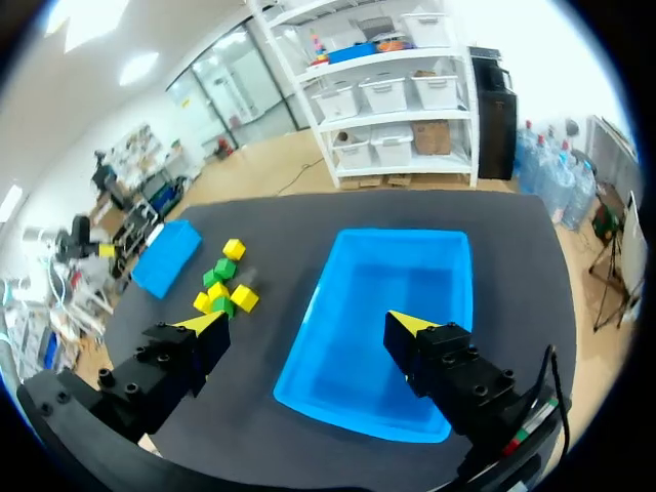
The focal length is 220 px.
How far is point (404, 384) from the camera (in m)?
0.19
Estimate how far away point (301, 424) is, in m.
0.20
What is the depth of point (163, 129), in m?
3.41
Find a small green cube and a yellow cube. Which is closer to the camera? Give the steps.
Small green cube: at (223, 271), depth ≈ 40.5 cm
Yellow cube: at (244, 297), depth ≈ 33.7 cm
Compare the depths: 33.7 < 40.5
Answer: yellow cube
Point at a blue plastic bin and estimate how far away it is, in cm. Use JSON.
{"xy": [160, 263], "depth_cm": 45.0}
